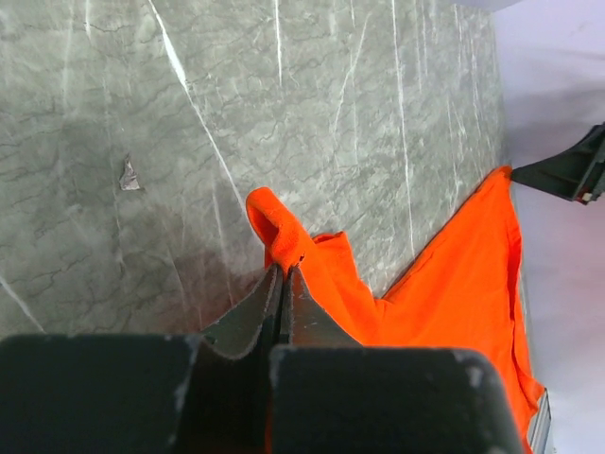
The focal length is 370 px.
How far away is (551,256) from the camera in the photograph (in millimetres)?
635

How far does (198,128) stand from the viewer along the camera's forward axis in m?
0.17

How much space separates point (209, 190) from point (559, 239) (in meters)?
0.65

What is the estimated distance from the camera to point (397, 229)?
30.9 cm

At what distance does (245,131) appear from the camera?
0.19 meters

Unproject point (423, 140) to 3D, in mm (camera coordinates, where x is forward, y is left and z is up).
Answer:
(352, -116, 85)

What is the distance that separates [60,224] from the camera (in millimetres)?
130

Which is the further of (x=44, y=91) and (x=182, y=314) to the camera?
(x=182, y=314)

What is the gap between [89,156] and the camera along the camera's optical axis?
138mm

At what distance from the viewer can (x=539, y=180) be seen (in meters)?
0.48

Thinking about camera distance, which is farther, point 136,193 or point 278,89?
point 278,89

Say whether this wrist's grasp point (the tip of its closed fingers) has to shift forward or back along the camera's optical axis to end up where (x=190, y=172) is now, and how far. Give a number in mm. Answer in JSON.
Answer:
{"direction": "forward", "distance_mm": 20}

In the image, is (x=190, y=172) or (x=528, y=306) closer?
(x=190, y=172)

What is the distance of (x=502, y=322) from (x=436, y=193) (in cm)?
23.6

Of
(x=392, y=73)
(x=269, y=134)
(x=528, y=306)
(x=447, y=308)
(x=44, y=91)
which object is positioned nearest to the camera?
(x=44, y=91)

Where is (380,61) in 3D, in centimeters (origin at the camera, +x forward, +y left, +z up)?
(29.7, -6.4, 13.5)

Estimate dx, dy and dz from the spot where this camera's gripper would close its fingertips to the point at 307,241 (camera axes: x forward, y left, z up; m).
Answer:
(0.009, -0.009, 0.012)

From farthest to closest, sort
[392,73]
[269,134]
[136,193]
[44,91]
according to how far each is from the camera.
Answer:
1. [392,73]
2. [269,134]
3. [136,193]
4. [44,91]

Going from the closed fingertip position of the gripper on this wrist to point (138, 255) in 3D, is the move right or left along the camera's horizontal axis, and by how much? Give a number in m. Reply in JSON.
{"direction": "left", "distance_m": 0.061}

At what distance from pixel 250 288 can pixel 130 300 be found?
0.204 feet

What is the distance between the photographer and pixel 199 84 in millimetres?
174

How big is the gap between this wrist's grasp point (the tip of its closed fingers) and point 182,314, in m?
0.05

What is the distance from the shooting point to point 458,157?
0.42 m

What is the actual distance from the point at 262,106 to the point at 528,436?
0.73 meters

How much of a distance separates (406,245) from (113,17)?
259 mm

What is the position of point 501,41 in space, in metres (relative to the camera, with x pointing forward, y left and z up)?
(0.571, -0.313, 0.294)

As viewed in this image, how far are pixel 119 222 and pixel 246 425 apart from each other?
0.362ft
